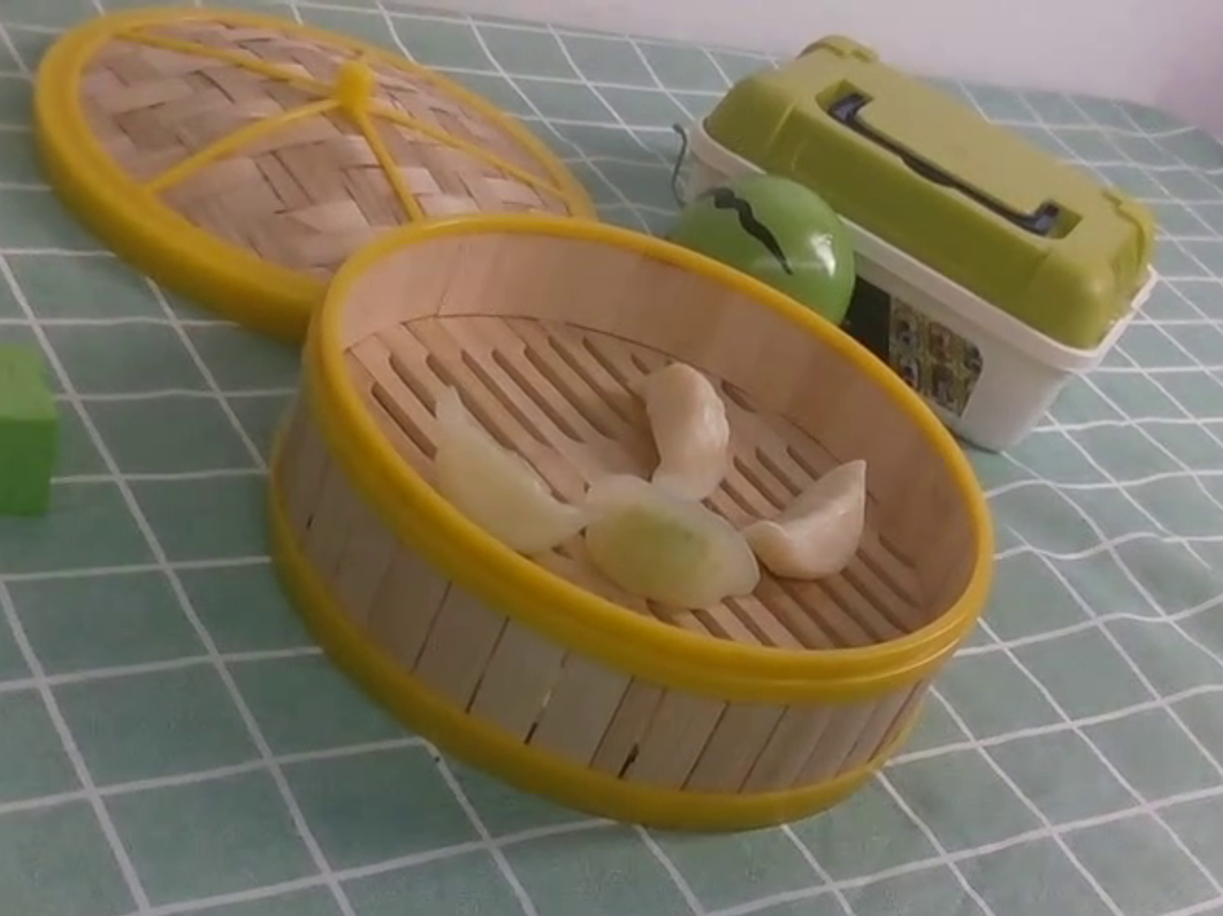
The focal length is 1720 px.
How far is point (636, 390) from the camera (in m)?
0.610
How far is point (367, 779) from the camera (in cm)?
46.9
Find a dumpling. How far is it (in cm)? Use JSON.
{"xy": [663, 541], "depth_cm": 51.1}
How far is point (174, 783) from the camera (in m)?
0.443
